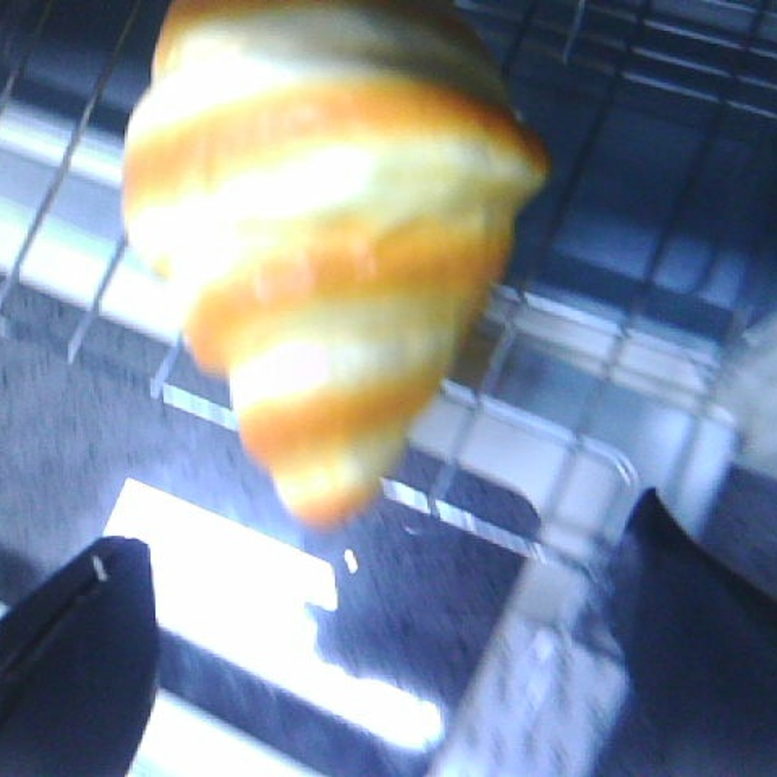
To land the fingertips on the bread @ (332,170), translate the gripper 9 millimetres to the left, 55 millimetres up and 40 millimetres forward.
